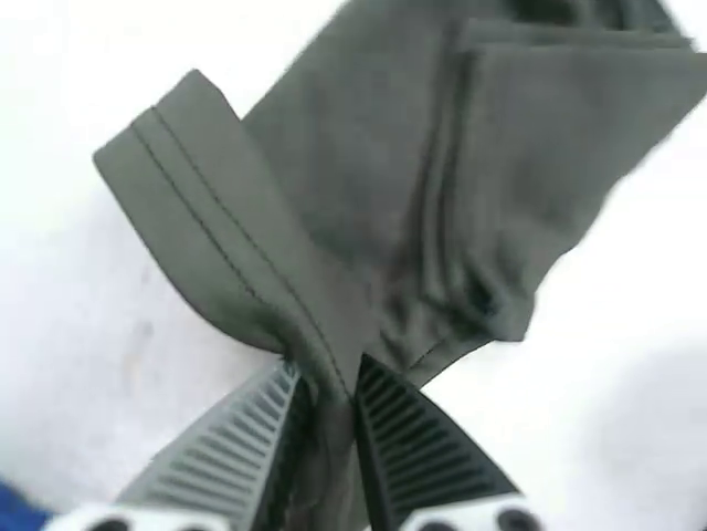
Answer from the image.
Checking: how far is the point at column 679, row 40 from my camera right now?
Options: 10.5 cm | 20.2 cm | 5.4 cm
20.2 cm
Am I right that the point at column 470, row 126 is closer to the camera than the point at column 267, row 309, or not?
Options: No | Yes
No
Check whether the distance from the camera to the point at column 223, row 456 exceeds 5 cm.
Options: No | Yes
Yes
